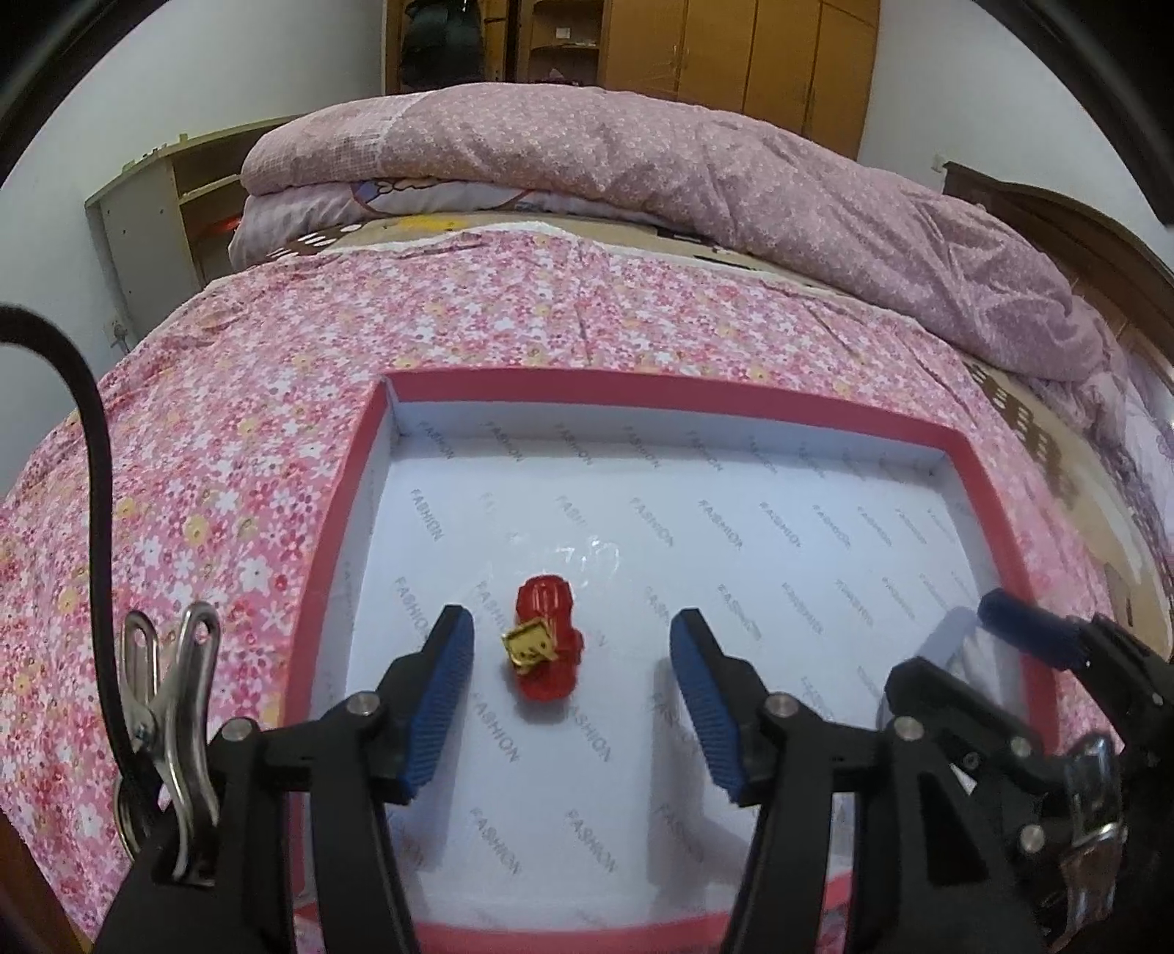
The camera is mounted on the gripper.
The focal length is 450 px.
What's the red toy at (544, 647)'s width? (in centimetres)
For the red toy at (544, 647), the width is 2.0 centimetres.
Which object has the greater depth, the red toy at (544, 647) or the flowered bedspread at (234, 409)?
Comparing how far the red toy at (544, 647) and the flowered bedspread at (234, 409) are from the camera, the farther is the flowered bedspread.
